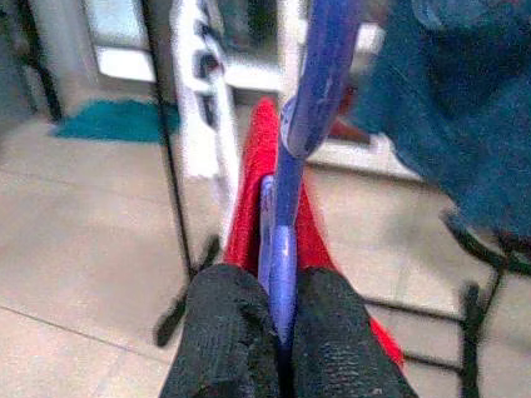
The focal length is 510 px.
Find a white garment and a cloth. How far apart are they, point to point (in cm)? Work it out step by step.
White garment: pixel (208, 145), depth ≈ 75.4 cm
Cloth: pixel (244, 255), depth ≈ 12.5 cm
Difference across the image ≈ 16.0 cm
Depth difference = 75.4 − 12.5 = 62.9 cm
Total distance = √(difference across the image² + depth difference²) = √(16.0² + 62.9²) = 64.9 cm
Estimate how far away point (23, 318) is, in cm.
114.4
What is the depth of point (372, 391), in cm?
6.2
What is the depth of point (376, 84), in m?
0.84
